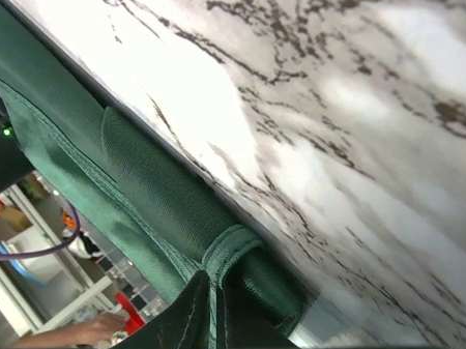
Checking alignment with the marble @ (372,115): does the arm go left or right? In the photo, the marble @ (372,115) is found to the right of the gripper.
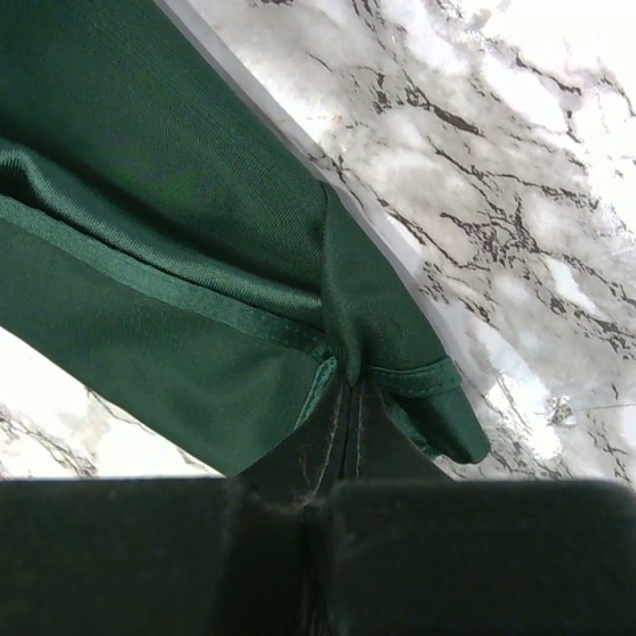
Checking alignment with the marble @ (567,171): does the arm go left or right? In the photo, the marble @ (567,171) is found to the right of the gripper.
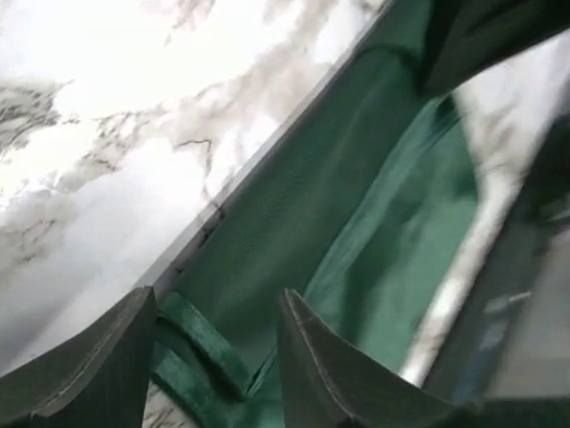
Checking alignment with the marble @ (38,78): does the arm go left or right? In the photo, the marble @ (38,78) is found to the left of the gripper.
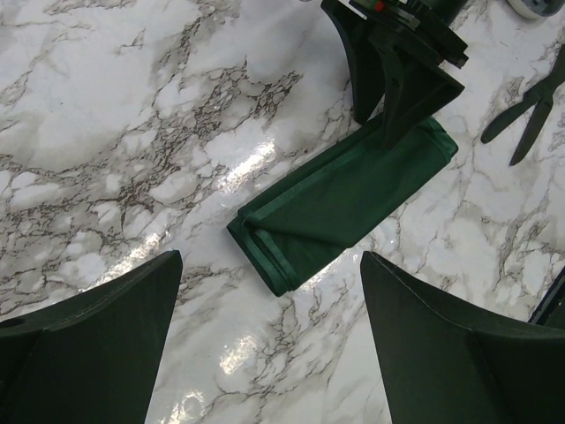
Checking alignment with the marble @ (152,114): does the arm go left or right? In the photo, the marble @ (152,114) is found to the left of the gripper.
